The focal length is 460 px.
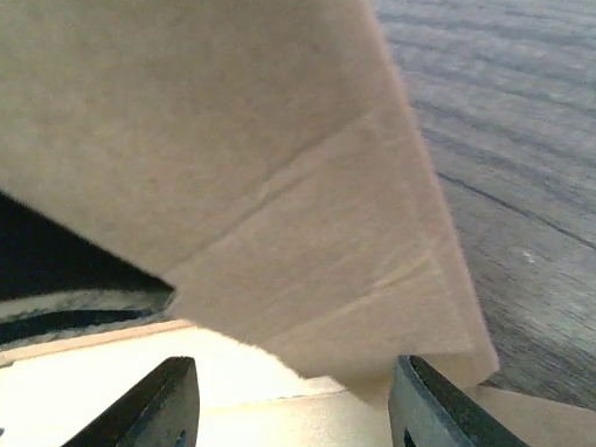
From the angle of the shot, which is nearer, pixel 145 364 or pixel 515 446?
pixel 515 446

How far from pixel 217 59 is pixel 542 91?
143 mm

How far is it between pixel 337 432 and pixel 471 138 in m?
0.102

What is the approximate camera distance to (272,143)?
0.148ft

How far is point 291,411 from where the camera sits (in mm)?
142

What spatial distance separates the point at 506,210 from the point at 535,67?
0.174 ft

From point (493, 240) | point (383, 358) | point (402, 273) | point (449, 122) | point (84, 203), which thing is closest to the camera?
point (84, 203)

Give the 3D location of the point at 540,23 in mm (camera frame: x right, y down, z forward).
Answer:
(84, -69, 158)

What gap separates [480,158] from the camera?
0.148 m

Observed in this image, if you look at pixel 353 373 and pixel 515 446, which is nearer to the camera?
pixel 515 446

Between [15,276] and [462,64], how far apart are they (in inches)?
6.46

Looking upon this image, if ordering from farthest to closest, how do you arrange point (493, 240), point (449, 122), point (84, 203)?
point (449, 122), point (493, 240), point (84, 203)

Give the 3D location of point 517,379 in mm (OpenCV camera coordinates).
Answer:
(56, 40, 119)

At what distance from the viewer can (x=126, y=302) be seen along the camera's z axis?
57 millimetres

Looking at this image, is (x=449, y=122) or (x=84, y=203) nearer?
(x=84, y=203)

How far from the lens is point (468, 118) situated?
6.14 inches

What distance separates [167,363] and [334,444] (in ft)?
0.220

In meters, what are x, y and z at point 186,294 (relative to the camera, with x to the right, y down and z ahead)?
(-0.015, 0.010, 0.062)

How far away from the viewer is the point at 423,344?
0.315 ft

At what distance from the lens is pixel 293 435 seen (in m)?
0.138

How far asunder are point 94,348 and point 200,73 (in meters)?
0.174

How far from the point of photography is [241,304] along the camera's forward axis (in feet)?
0.219

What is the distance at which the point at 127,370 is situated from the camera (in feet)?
0.555
